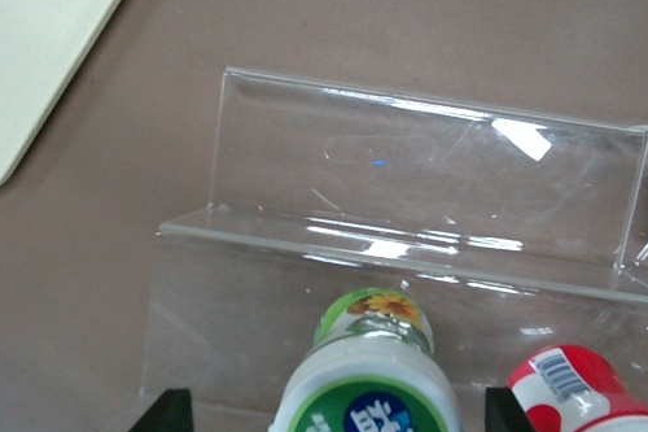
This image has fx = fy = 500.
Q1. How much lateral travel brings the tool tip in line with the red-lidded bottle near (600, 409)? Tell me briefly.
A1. Roughly 8.3 cm right.

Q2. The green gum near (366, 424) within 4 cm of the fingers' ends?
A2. yes

